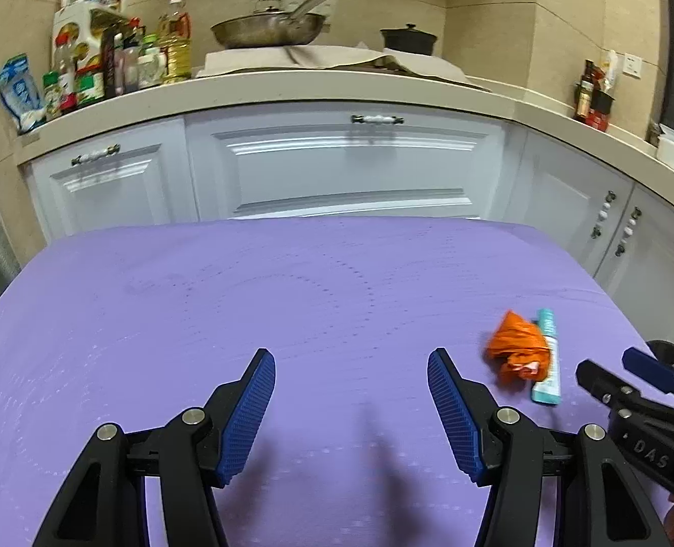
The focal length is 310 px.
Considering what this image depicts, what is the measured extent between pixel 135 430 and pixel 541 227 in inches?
34.71

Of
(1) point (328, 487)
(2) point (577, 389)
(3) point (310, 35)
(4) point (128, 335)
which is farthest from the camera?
(3) point (310, 35)

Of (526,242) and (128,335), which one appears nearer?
(128,335)

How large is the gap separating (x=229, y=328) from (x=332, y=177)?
512 mm

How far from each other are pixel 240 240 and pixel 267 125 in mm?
343

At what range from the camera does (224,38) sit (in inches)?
23.74

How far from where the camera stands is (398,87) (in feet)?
1.858

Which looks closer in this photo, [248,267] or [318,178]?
[248,267]

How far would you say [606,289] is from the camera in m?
0.514

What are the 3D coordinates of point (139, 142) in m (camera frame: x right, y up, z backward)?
(-0.388, 0.254, -0.483)

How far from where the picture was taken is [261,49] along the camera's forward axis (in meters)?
0.598

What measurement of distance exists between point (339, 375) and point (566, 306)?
23.8cm

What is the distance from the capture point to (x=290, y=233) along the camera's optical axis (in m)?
0.346

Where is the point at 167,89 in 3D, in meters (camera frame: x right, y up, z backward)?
(-0.315, 0.335, -0.440)

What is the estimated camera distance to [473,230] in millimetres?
365

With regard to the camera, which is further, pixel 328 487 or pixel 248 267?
pixel 248 267

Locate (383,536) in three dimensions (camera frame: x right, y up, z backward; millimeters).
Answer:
(22, -134, -117)

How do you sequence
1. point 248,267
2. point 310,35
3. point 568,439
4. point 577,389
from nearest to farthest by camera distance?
1. point 568,439
2. point 577,389
3. point 248,267
4. point 310,35

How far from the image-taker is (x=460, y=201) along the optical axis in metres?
0.820

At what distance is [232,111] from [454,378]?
1.960ft

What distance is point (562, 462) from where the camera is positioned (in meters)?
0.058

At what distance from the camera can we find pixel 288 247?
0.323 meters

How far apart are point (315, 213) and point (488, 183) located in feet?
1.693
